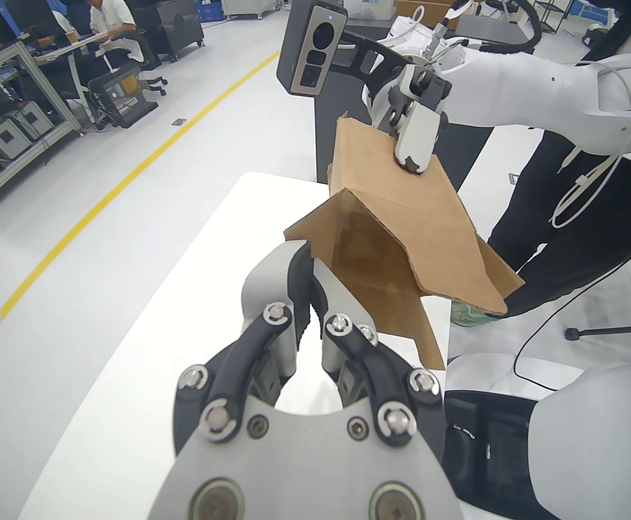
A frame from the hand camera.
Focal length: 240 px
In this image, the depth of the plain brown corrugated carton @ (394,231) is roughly 11.0 cm.
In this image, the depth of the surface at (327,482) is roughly 5.4 cm.
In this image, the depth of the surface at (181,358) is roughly 43.9 cm.
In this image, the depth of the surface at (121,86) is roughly 213.7 cm.
